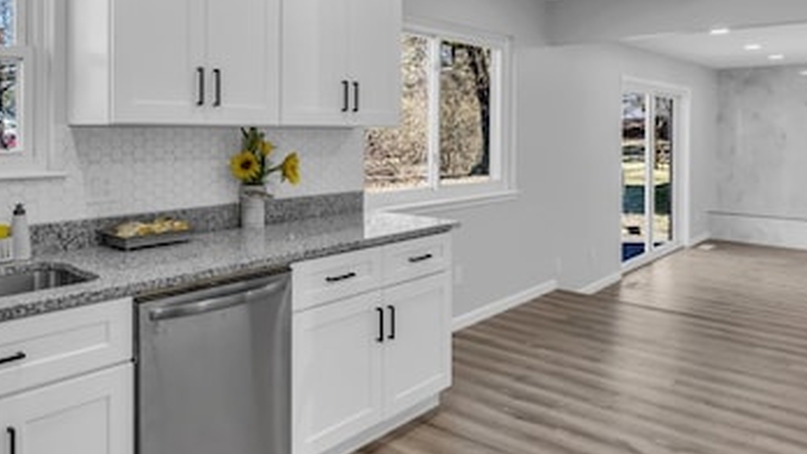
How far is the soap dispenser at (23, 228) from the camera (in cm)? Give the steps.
Endpoints: (19, 202), (22, 261)
True size ≈ 19.6 cm
Size in the image = √((22 − 19)² + (261 − 202)²) = 59 px
Focal length ≈ 680 px
Distance = focal length × true size / size in the image = 680 × 19.6 / 59 = 225.9 cm
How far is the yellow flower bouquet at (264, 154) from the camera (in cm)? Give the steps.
Endpoints: (229, 161), (300, 161)
True size ≈ 32.4 cm
Size in the image = 300 − 229 = 71 px
Distance = focal length × true size / size in the image = 680 × 32.4 / 71 = 310.3 cm
